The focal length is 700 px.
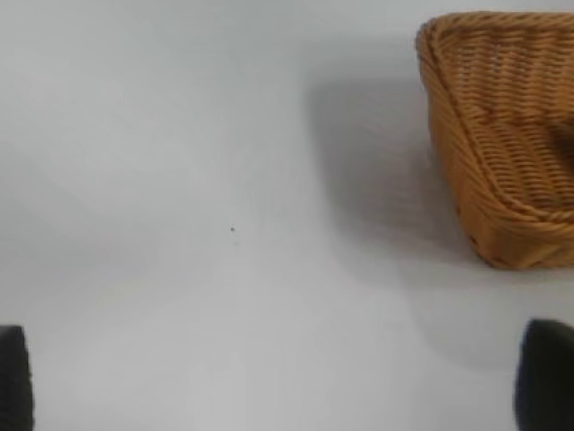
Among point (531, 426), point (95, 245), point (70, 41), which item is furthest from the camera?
point (70, 41)

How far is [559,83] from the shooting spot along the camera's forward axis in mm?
532

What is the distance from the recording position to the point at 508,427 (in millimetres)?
402

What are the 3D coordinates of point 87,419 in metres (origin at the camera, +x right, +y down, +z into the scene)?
(-0.111, 0.113, 0.382)

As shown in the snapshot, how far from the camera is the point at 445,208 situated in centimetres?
49.7

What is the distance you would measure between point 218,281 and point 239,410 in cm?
8.6

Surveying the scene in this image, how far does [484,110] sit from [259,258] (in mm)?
217

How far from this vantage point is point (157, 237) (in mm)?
461

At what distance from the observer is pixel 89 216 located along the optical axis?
466mm

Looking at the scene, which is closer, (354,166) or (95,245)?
(95,245)

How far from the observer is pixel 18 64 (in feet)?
1.82

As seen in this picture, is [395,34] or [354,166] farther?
[395,34]

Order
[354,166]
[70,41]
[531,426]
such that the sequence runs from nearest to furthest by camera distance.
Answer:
1. [531,426]
2. [354,166]
3. [70,41]

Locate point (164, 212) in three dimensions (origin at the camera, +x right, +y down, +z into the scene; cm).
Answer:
(-8.4, -0.2, 47.3)

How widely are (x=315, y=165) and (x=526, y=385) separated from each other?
39.8cm

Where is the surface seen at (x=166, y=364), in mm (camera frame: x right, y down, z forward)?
(-71, 88, 406)

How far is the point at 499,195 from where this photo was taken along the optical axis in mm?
392

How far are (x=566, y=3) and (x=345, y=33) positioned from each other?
0.756 ft

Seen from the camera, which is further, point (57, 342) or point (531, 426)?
point (57, 342)

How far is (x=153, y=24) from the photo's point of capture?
1.971ft

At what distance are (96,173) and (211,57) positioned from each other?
0.15m

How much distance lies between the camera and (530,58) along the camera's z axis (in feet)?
1.69

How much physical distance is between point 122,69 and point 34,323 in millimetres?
235
